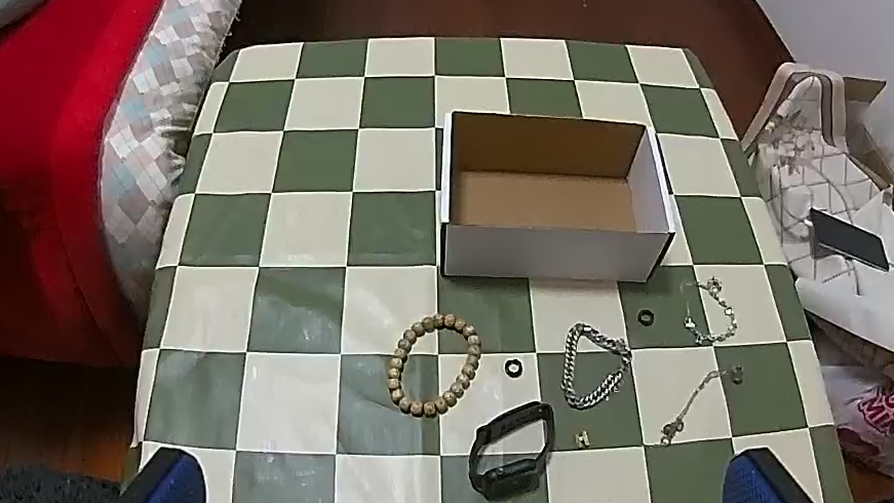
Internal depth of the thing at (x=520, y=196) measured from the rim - 0.068 m
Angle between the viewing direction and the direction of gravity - 34°
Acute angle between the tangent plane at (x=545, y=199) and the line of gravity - 90°
